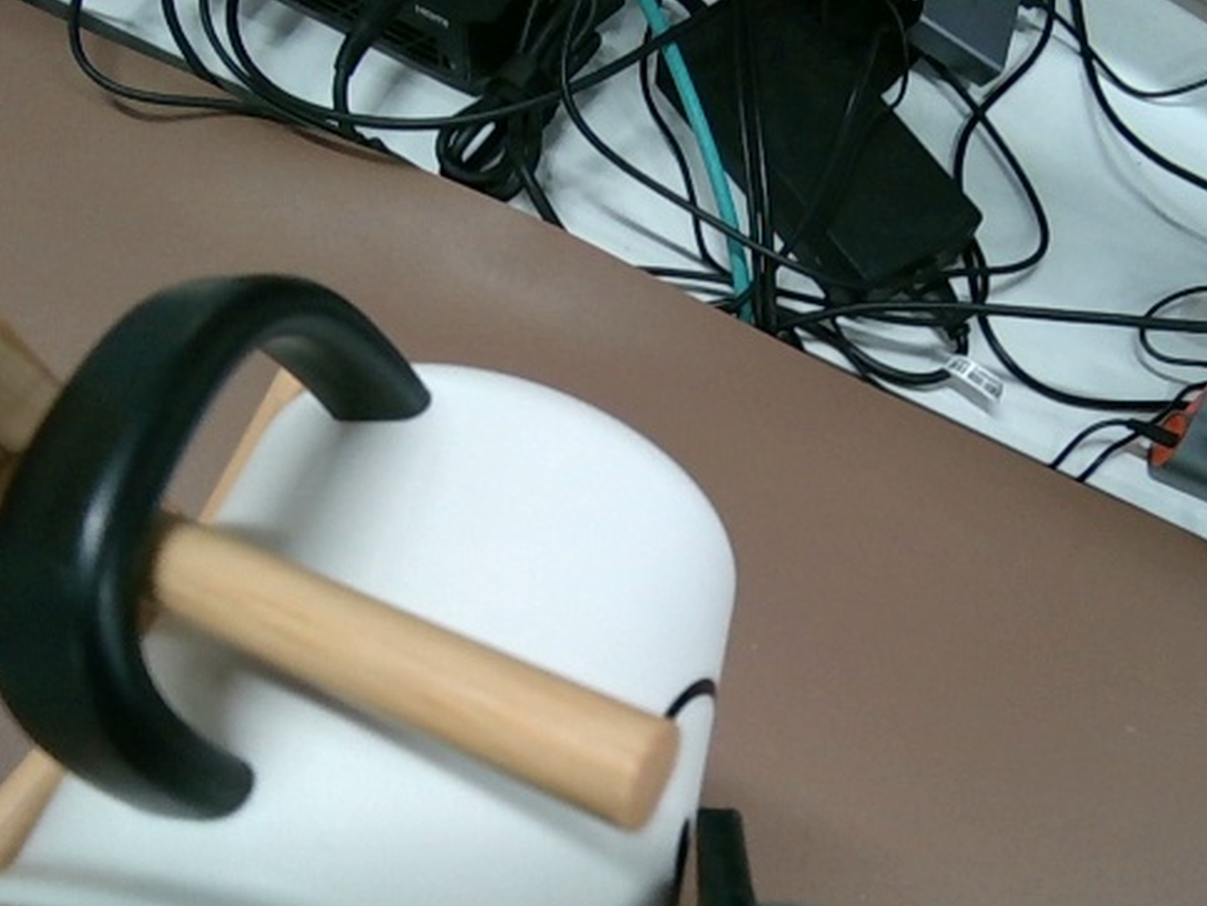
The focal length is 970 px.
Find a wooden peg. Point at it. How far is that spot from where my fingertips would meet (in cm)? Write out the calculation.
Where the fingertips would meet: at (606, 898), depth ≈ 16.4 cm
Wooden peg: at (399, 670), depth ≈ 8.8 cm
Ahead = object depth - fingertip depth = 8.8 - 16.4 = -7.6 cm
Right of the fingertips ≈ -1.4 cm
Down from the fingertips ≈ -5.0 cm
Straight-line distance = √(ahead² + right² + down²) = √((-7.6)² + (-1.4)² + (-5.0)²) = 9.2 cm
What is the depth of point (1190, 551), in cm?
47.7
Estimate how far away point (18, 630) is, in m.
0.080
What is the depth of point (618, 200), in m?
0.503
